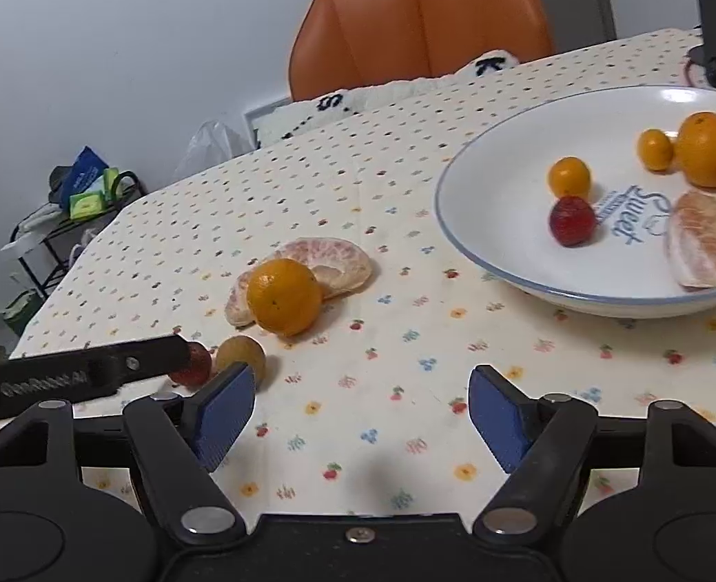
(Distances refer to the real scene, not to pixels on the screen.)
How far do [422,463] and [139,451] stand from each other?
0.13 meters

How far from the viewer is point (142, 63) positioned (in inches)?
62.89

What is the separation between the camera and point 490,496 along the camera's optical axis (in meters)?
0.16

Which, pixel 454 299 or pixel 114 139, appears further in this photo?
pixel 114 139

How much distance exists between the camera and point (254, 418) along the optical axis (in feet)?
0.76

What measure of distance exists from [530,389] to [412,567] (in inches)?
5.91

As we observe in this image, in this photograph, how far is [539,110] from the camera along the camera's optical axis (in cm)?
29.6

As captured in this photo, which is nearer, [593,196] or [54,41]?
[593,196]

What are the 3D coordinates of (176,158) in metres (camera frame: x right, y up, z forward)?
(-0.685, 0.491, 1.811)

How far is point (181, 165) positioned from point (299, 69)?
33.59 inches

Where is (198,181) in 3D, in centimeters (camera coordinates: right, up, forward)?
(-18.2, 12.2, 55.5)

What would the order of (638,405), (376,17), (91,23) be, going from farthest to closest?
(91,23), (376,17), (638,405)

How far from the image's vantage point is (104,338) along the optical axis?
1.117ft

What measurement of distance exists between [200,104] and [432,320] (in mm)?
1715

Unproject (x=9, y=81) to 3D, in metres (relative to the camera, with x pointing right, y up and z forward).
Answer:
(-1.405, 0.807, 1.587)

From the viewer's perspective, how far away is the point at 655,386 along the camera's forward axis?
0.17 m

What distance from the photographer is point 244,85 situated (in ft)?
5.46

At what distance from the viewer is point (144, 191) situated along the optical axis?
186.5 cm

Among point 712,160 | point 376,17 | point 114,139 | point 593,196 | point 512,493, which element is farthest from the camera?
point 114,139

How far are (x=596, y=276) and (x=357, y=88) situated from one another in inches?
25.88

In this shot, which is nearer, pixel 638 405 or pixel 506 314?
pixel 638 405

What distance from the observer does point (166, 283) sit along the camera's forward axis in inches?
14.81

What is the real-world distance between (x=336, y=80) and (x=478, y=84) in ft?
1.34
